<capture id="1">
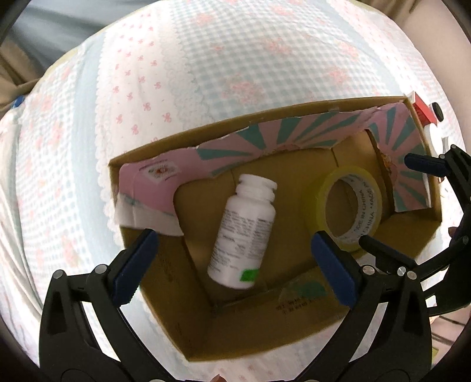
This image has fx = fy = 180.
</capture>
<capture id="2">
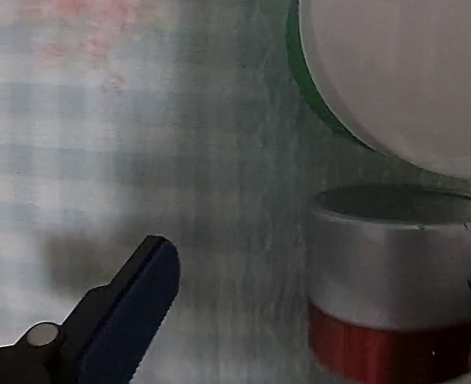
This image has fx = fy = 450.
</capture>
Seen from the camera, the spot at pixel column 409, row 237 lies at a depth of 8.6 cm.
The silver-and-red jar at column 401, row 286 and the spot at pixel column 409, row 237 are 1.1 cm apart.
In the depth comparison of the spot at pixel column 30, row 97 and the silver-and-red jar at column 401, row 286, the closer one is the silver-and-red jar at column 401, row 286.
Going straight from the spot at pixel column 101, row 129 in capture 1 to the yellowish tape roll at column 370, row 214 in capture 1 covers 38.4 cm.
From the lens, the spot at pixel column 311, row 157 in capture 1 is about 20.8 cm away.
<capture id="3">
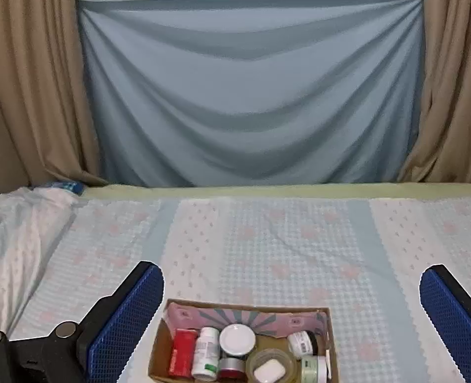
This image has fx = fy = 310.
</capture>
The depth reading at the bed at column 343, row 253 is 73.1 cm.
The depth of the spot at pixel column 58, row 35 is 82.4 cm.
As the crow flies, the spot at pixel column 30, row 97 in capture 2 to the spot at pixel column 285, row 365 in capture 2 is 10.7 cm.
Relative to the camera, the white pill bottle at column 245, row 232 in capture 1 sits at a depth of 15.3 cm.
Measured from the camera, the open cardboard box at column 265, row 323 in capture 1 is 12.2 cm away.
